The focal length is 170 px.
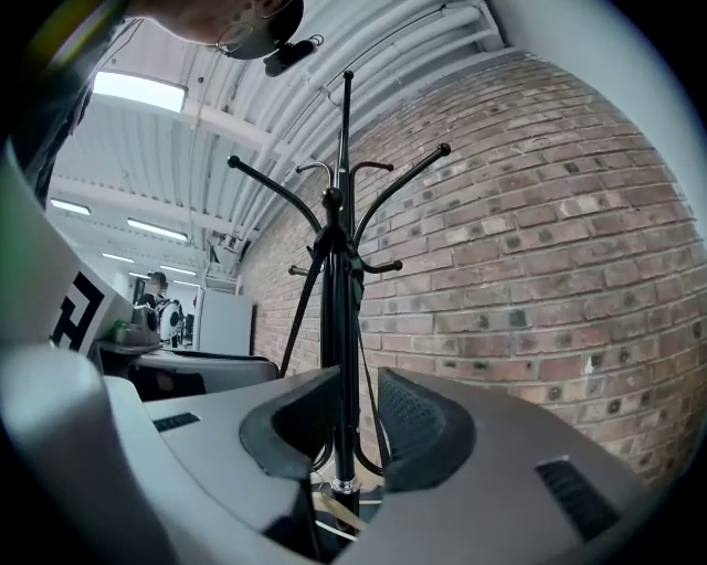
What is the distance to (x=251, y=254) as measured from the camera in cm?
247.2

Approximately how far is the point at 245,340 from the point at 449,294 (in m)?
1.795

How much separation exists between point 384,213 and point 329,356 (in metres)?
0.564

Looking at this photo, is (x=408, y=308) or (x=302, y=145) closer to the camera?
(x=408, y=308)

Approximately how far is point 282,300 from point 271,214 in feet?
4.379

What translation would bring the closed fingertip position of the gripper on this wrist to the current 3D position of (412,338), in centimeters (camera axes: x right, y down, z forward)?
(16.4, 10.2, 34.3)

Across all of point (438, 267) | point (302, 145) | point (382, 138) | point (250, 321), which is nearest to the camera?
point (438, 267)

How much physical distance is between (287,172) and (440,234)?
1.465 meters

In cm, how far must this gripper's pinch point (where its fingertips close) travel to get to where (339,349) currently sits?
10.9

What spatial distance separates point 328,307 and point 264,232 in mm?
2339

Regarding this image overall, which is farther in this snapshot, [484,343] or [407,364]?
[407,364]

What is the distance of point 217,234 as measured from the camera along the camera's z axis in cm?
275.0

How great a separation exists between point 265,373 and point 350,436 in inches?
6.59

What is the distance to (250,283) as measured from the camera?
2.091 metres

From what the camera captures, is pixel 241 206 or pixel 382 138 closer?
pixel 382 138

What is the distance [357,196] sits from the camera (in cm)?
75.5

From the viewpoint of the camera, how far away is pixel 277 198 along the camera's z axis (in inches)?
61.83

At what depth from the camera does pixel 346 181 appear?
286 millimetres

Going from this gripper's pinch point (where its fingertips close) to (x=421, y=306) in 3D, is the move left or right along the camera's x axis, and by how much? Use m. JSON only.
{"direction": "right", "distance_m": 0.188}

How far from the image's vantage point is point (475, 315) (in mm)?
349

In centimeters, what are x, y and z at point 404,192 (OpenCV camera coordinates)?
(17.7, -34.0, 56.4)

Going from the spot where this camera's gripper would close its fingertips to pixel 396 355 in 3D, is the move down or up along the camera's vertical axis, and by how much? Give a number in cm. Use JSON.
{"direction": "down", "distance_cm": 16.5}

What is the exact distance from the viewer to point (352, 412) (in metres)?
0.197

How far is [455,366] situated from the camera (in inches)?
13.93

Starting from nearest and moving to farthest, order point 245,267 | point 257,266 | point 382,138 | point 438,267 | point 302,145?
point 438,267
point 382,138
point 302,145
point 257,266
point 245,267

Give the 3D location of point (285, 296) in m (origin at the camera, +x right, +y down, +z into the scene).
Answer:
(-0.495, 0.087, 1.098)

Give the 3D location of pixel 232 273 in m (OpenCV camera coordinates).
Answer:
(-3.229, -0.275, 3.736)
